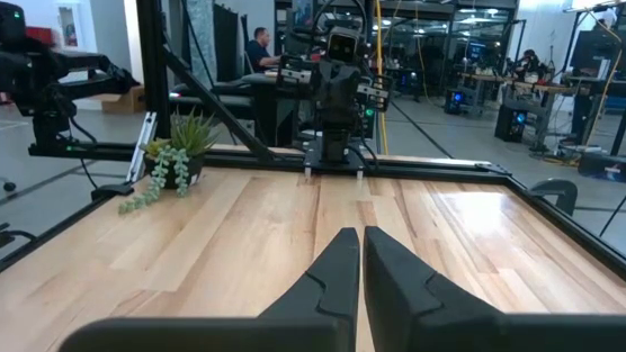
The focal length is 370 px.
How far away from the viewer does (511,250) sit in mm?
492

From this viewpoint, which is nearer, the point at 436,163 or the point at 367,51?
the point at 367,51

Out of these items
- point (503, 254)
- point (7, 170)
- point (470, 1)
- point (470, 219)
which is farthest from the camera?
point (470, 1)

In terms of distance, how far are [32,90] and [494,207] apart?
0.903 meters

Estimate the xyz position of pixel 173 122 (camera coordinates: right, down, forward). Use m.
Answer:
(-0.285, -0.111, 0.761)

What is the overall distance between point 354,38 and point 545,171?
4.085 m

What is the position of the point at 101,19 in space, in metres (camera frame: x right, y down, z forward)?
(-3.012, -2.237, 5.308)

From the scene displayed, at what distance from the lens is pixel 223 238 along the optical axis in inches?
19.30

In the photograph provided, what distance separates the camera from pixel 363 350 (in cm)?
31.5

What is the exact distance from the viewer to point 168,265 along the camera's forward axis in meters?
0.426

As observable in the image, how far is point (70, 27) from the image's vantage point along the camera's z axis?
16.829ft

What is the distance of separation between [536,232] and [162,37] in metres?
0.736

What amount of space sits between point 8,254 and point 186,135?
29.2 centimetres

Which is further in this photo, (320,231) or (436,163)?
(436,163)

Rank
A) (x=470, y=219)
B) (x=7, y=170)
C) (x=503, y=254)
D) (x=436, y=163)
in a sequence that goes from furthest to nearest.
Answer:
(x=7, y=170)
(x=436, y=163)
(x=470, y=219)
(x=503, y=254)

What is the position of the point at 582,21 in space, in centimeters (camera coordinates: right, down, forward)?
(364.4, -208.2, 475.1)

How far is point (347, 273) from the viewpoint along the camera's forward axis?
0.072 metres

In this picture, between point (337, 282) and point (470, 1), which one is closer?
point (337, 282)

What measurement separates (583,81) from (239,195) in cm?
497.9

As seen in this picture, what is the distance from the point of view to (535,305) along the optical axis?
14.99 inches

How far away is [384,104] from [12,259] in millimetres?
529

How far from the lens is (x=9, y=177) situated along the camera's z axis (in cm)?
299.2

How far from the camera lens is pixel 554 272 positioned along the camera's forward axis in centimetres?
44.1
